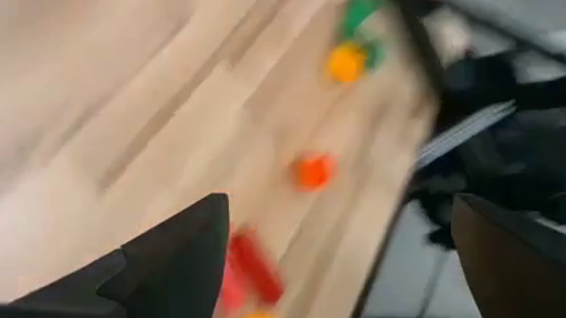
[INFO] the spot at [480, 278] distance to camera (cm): 9.3
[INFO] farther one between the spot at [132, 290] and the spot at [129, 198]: spot at [129, 198]
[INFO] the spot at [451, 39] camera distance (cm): 73.2
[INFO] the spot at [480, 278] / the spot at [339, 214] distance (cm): 41.9
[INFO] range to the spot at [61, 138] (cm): 29.5
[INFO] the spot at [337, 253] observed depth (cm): 50.5
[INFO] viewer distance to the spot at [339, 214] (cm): 50.9
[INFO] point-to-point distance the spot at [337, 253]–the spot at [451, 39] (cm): 44.9
